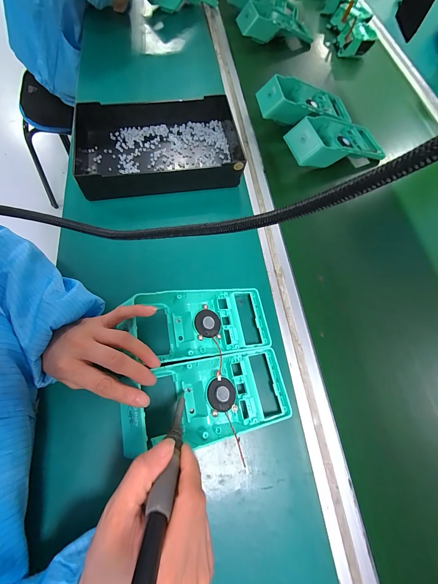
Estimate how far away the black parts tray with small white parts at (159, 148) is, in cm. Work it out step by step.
Edges: (73, 154), (241, 144)
Real span ~ 28.5 cm
Span in pixels = sqrt((241 - 73)**2 + (154 - 144)**2) = 168 px
Focal length ~ 250 px
Distance = focal length * real span / span in pixels = 250 * 28.5 / 168 = 42.4 cm
